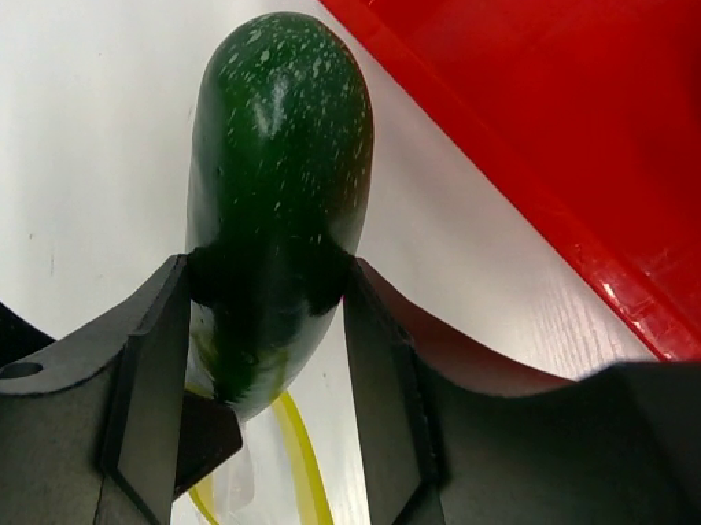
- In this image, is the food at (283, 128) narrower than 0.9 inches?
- No.
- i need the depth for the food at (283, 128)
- 4.3 inches from the camera.
